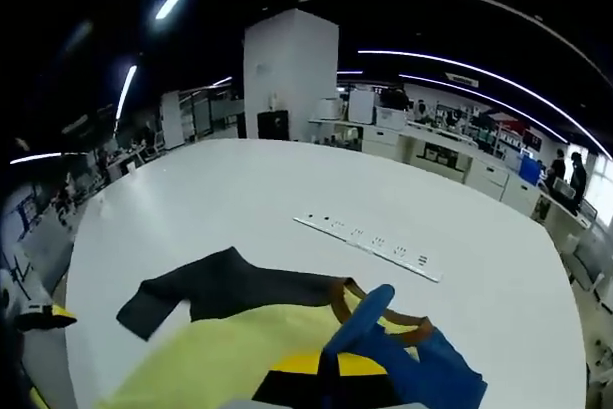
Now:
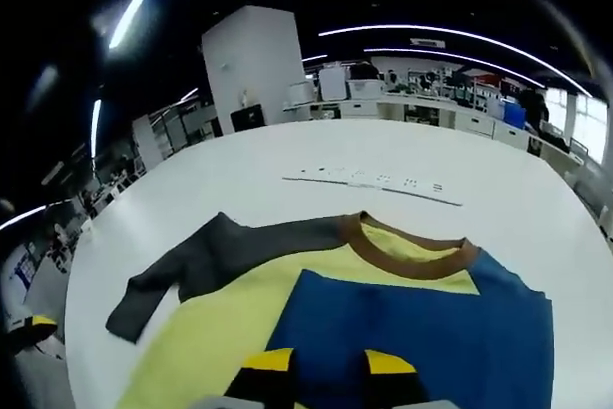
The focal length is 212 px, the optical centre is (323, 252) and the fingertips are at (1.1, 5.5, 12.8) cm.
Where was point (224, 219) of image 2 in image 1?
[234, 254]
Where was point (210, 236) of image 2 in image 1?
[220, 267]
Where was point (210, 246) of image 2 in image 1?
[219, 275]
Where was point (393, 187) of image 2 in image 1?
[383, 253]
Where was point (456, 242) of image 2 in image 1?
[417, 319]
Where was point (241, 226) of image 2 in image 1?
[248, 263]
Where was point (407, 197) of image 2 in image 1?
[392, 266]
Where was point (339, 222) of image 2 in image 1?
[327, 283]
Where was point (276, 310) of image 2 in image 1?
[268, 347]
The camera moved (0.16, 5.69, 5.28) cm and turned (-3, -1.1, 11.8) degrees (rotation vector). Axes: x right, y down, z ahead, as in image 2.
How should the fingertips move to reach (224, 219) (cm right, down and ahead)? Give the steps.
Match in image 1: (234, 254)
Lens distortion: too large to triangulate
Depth by eye ≈ 24.0 cm
Right of the camera ≈ -12.3 cm
Down from the camera ≈ -4.1 cm
Offset = (right, down, depth) − fingertips = (-12.3, -4.1, 24.0) − (1.1, 5.5, 12.8) = (-13.4, -9.6, 11.2) cm
Between the fingers? no
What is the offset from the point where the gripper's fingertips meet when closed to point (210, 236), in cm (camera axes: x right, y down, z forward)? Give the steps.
Match in image 1: (220, 267)
Lens distortion: too large to triangulate
Depth by eye ≈ 23.4 cm
Right of the camera ≈ -13.9 cm
Down from the camera ≈ -2.0 cm
Offset = (right, down, depth) − fingertips = (-13.9, -2.0, 23.4) − (1.1, 5.5, 12.8) = (-15.0, -7.5, 10.6) cm
Between the fingers? no
